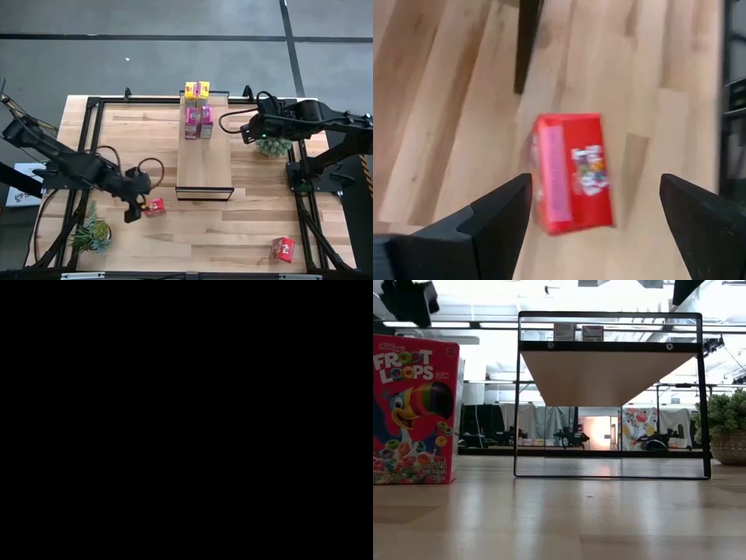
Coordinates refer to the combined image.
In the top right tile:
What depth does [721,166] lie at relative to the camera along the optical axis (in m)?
0.328

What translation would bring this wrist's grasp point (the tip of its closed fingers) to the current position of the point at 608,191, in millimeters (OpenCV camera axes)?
(13, 12, 48)

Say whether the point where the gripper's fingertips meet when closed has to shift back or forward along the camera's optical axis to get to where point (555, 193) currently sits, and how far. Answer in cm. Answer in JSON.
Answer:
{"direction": "forward", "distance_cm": 4.1}

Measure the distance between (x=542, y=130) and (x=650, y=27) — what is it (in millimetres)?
277

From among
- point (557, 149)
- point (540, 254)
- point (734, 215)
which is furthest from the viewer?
point (540, 254)

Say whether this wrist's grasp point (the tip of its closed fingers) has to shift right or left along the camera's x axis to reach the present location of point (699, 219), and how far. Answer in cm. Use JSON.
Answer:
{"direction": "right", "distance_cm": 2.6}

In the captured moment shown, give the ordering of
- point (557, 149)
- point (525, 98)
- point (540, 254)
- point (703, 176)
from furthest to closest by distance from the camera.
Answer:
point (703, 176) → point (525, 98) → point (540, 254) → point (557, 149)

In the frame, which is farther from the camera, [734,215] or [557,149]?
[557,149]

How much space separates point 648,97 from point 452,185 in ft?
0.829

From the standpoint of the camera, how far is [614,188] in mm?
289

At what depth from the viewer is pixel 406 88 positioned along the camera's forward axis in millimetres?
260

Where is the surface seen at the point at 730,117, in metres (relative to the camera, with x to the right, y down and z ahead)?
(0.238, -0.031, 0.331)

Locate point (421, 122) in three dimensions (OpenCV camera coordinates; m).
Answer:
(-0.135, -0.017, 0.256)

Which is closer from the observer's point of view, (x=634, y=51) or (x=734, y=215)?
(x=734, y=215)

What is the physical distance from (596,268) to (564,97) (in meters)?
0.194

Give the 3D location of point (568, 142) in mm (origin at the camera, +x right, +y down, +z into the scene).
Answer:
(6, 2, 157)

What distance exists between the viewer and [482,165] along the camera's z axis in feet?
0.855

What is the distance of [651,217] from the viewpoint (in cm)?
29.3

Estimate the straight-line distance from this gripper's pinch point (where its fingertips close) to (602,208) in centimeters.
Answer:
5.1

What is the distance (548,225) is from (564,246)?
131 millimetres

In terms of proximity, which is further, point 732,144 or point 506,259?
point 732,144

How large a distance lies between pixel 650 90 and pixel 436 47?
10.14 inches

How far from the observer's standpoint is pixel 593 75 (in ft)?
1.019

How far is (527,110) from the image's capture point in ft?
0.931

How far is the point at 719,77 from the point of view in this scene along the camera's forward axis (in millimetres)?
356

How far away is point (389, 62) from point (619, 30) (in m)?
0.266

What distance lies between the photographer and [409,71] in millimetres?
263
